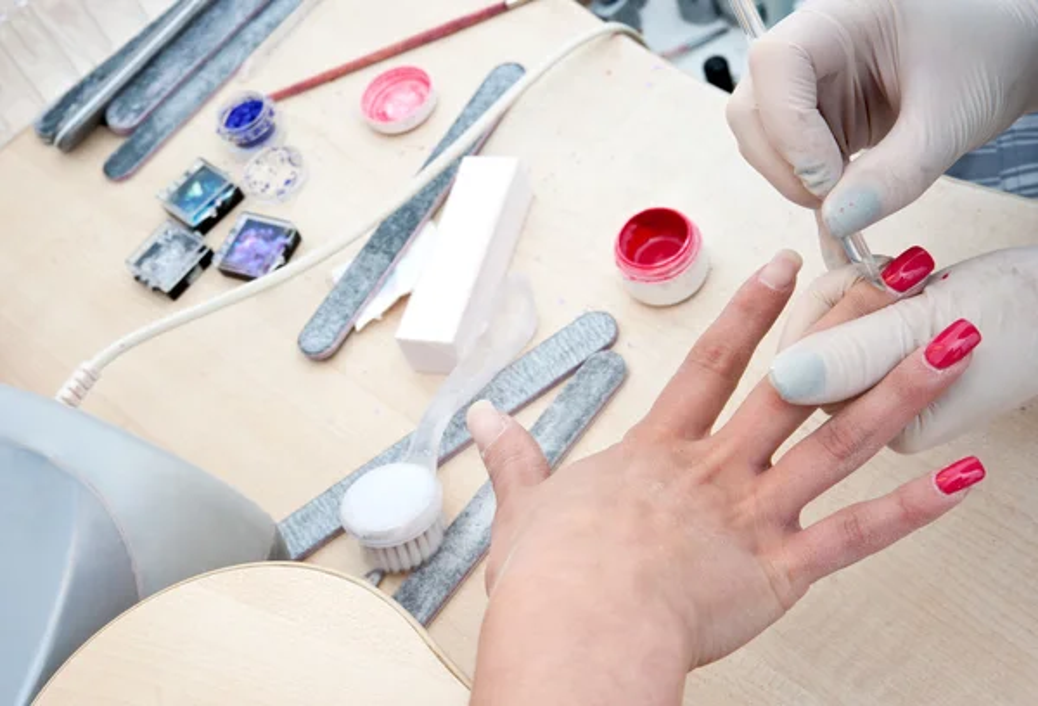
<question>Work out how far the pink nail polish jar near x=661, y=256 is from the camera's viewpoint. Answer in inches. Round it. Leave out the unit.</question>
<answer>24</answer>
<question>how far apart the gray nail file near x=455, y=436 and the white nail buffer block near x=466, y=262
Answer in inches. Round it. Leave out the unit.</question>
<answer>3</answer>
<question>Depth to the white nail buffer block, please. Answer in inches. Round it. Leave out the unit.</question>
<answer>24</answer>
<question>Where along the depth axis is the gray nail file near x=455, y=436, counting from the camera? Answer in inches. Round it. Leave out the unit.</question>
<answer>23</answer>
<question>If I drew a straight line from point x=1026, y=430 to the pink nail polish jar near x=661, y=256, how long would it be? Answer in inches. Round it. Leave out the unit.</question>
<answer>6</answer>
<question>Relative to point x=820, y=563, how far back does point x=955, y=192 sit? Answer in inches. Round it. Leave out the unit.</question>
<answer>4</answer>
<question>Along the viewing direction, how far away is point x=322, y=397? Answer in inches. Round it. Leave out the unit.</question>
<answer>24</answer>
